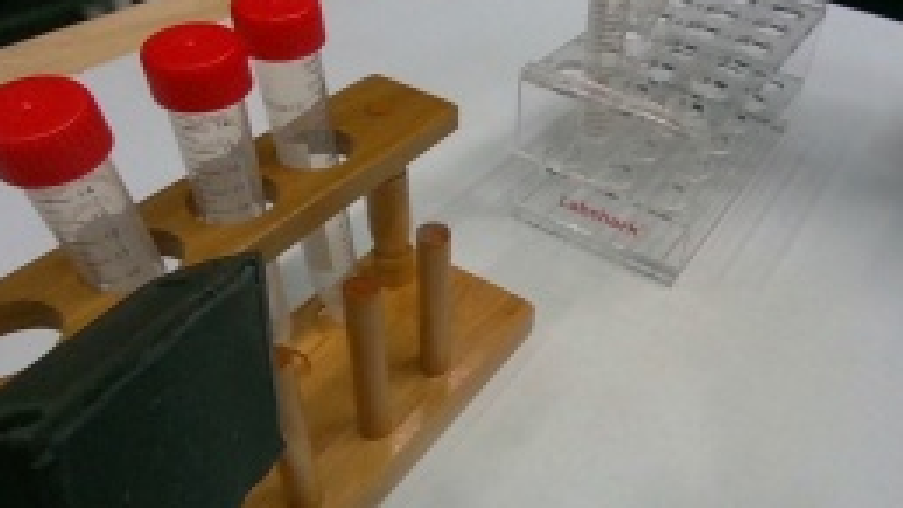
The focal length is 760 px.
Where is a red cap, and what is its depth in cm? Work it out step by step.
Location: (40, 124)
Edges: (15, 82), (66, 182)
Span in the image = √((66 − 15)² + (182 − 82)²) = 112 px
Real span ≈ 2.1 cm
Distance from the camera = focal length × real span ÷ span in the image = 760 × 2.1 ÷ 112 = 14.2 cm
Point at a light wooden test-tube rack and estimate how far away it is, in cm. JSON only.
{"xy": [439, 324], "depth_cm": 23.3}
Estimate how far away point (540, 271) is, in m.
0.32
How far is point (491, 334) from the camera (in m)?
0.26
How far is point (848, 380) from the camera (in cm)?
28.2
